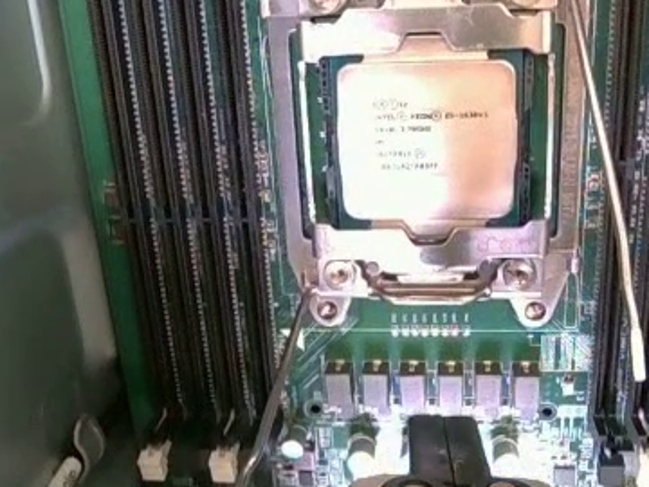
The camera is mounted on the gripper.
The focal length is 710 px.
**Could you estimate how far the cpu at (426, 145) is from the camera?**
About 169mm.

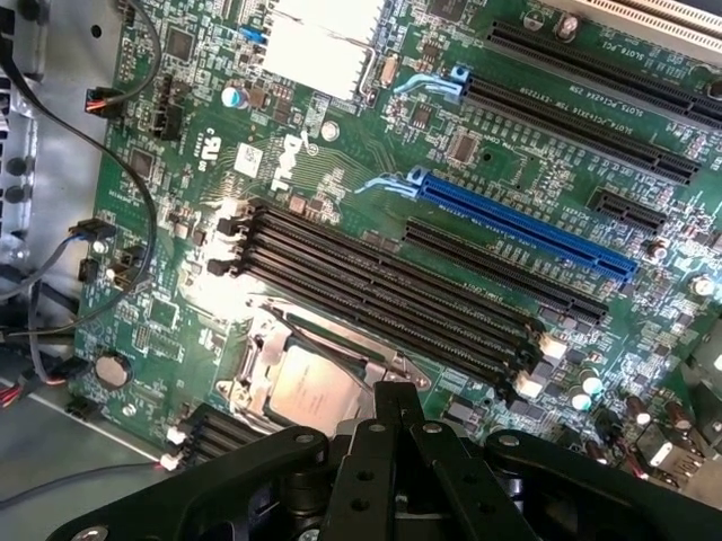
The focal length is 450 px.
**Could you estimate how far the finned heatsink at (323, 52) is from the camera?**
About 174mm.

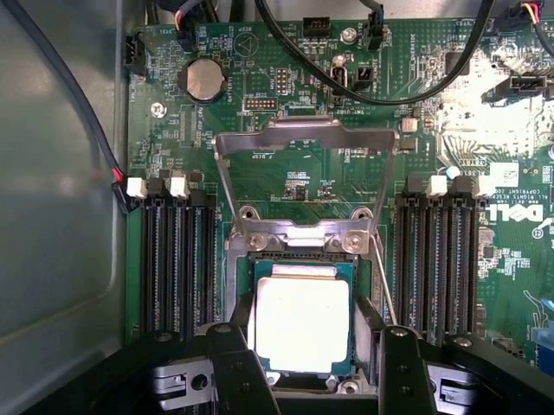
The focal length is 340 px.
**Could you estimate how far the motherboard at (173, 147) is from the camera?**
About 172mm.

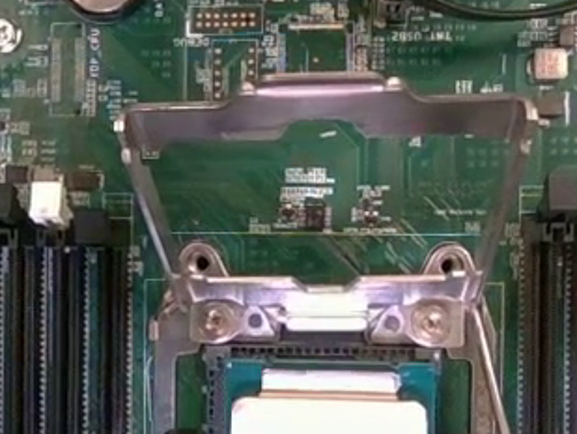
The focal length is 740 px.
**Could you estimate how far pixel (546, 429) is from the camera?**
About 159mm.

